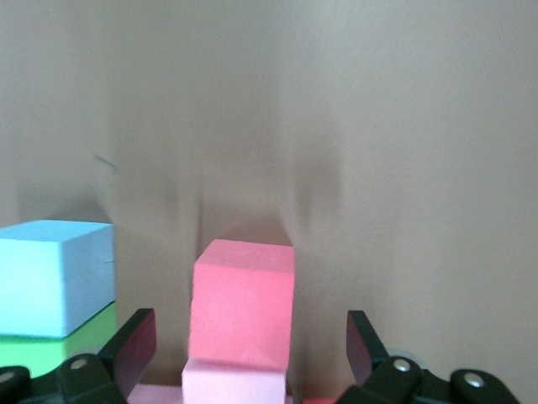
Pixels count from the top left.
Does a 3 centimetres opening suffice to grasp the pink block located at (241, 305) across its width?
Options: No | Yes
No
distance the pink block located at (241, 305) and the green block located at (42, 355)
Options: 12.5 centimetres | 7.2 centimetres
12.5 centimetres
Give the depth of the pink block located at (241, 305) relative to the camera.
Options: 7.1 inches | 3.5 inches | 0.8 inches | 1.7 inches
7.1 inches
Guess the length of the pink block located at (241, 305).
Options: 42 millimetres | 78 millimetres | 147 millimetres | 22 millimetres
78 millimetres
